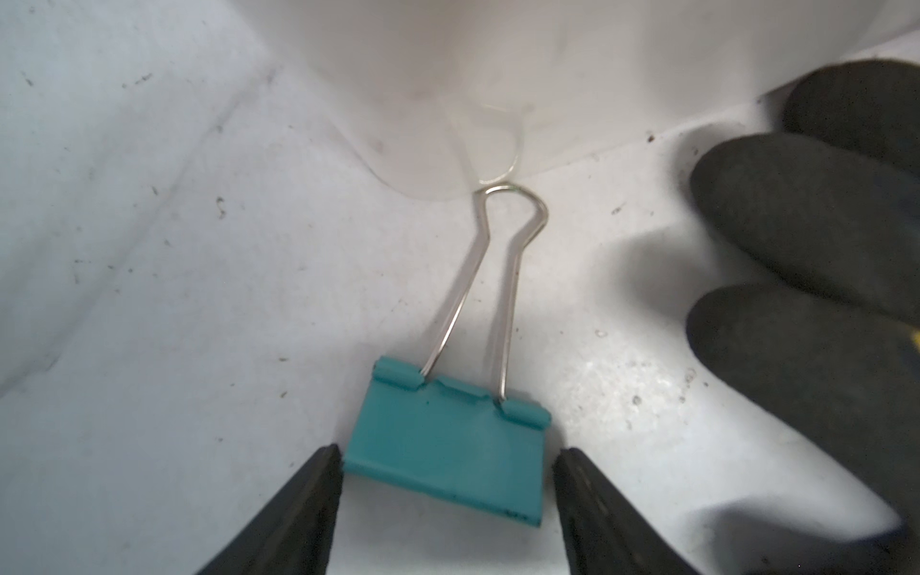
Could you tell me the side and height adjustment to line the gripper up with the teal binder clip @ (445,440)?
0.002 metres left / 0.015 metres up.
